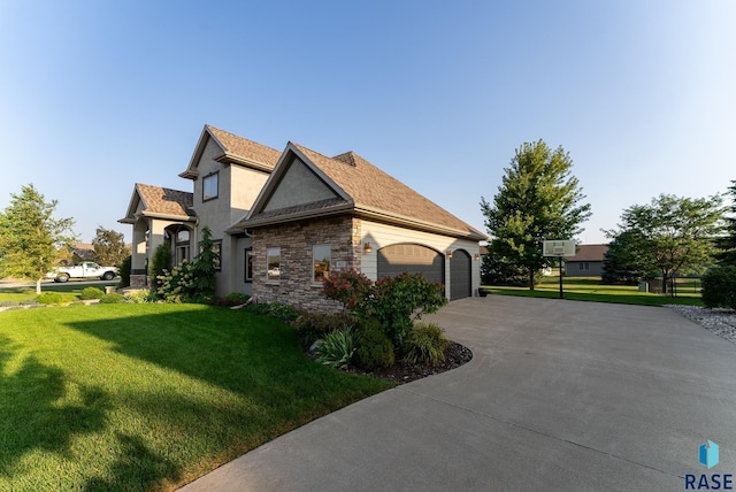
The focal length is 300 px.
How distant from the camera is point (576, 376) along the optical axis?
16.6ft

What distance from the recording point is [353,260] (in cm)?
927

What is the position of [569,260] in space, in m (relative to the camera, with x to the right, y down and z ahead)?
(29.85, 2.13, 44.22)

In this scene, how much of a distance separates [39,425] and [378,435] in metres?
3.91

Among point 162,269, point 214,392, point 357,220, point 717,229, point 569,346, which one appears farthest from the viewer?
point 717,229

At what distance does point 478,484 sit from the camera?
2521 mm

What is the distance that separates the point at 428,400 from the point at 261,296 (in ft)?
31.7

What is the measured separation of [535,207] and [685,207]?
30.5 feet

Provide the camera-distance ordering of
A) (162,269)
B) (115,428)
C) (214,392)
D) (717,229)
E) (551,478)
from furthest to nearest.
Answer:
1. (717,229)
2. (162,269)
3. (214,392)
4. (115,428)
5. (551,478)

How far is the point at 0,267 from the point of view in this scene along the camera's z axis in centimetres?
1686

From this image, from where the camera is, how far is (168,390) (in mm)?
4379

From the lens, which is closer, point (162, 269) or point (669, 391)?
point (669, 391)

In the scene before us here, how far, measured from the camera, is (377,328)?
5.72 meters

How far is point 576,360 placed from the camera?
588 cm

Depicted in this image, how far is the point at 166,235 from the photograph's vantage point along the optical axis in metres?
16.5

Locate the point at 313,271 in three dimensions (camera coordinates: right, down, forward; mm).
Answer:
(-1917, 908, 10492)

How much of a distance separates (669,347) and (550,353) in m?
2.97

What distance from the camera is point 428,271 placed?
508 inches

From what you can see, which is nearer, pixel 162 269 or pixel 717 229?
pixel 162 269

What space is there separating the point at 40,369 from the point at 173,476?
480 centimetres

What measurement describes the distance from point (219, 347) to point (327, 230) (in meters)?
4.83

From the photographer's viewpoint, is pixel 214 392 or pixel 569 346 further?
pixel 569 346

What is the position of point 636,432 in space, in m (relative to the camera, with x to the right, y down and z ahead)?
(2.99, 2.08, 3.33)
